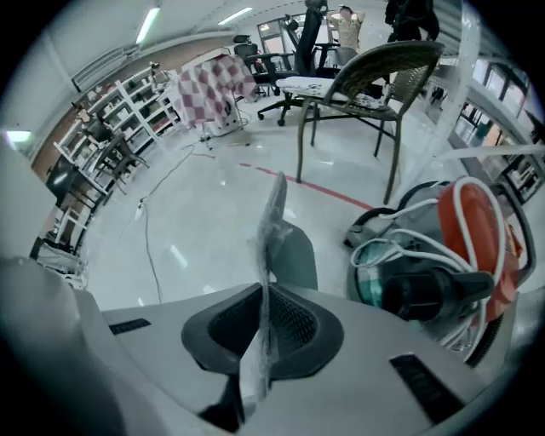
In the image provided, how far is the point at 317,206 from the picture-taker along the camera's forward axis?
0.570 meters

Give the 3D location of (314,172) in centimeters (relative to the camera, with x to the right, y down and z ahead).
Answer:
(24.4, -27.0, 67.7)

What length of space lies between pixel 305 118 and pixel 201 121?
68.1 centimetres

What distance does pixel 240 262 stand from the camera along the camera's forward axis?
0.513 m

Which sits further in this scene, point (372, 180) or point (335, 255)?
point (372, 180)

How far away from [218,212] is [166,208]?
511mm

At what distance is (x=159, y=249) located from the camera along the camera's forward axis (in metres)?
0.635

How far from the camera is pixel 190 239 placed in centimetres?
62.2

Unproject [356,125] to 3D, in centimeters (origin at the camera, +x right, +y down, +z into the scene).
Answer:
(76.8, -85.7, 88.3)

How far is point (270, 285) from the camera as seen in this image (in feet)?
0.330

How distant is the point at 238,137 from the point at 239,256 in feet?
3.632

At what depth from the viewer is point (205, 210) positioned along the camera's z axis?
69.7cm

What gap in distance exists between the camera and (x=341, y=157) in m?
0.705

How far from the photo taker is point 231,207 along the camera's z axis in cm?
66.8

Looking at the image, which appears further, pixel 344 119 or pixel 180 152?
pixel 180 152

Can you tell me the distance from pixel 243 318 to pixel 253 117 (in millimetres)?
1808

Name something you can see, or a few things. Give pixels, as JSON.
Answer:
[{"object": "wicker chair", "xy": [375, 77]}]

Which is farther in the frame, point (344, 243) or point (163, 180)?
point (163, 180)
